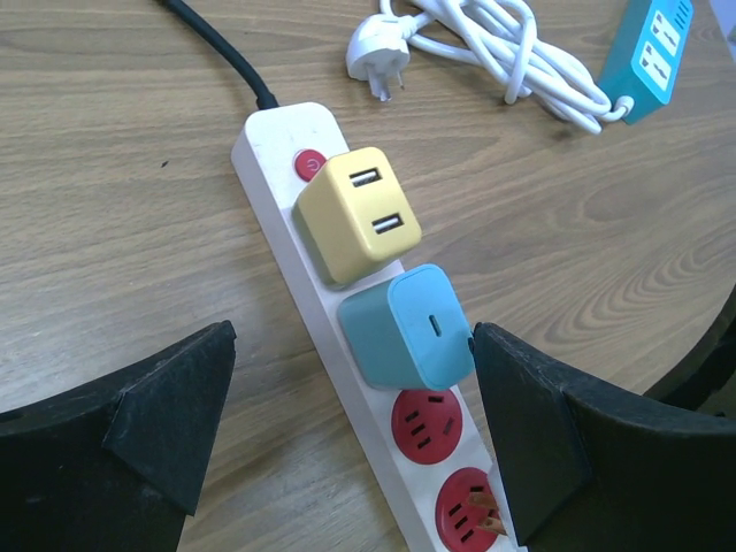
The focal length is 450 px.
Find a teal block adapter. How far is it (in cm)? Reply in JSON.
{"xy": [405, 327], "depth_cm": 15.1}
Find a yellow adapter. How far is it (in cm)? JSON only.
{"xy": [357, 215], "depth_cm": 15.1}
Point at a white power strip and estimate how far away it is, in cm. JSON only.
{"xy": [274, 135], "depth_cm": 19.6}
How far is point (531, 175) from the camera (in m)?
0.31
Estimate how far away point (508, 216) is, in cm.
29.3
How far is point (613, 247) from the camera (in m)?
0.34
